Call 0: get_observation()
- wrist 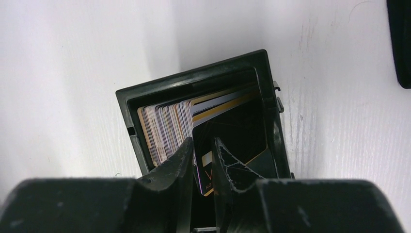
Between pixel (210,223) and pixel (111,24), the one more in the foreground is pixel (210,223).
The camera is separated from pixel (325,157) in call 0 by 21.4 centimetres.
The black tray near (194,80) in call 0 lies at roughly 15.3 centimetres from the camera.
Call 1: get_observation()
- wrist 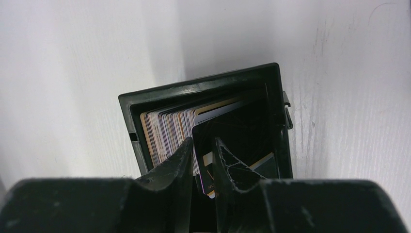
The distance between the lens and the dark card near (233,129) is 15.2 centimetres.
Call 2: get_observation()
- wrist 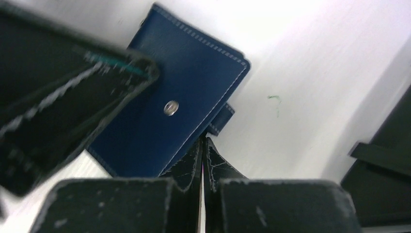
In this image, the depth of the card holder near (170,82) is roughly 13.2 centimetres.
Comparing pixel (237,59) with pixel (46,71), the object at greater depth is pixel (237,59).
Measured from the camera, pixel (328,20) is 16.0 centimetres away.
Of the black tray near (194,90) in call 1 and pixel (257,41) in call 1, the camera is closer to the black tray near (194,90) in call 1.
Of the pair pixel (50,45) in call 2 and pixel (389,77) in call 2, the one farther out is pixel (389,77) in call 2.
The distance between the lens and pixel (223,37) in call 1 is 20.4 centimetres.
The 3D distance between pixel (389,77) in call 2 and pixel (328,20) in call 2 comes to 6.8 centimetres.
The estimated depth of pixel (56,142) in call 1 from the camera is 31.3 centimetres.
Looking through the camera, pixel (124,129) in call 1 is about 26.9 centimetres away.
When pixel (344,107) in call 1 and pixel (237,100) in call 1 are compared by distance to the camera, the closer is pixel (237,100) in call 1.
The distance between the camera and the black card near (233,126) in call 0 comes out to 15.3 centimetres.
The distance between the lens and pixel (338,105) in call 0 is 19.9 centimetres.
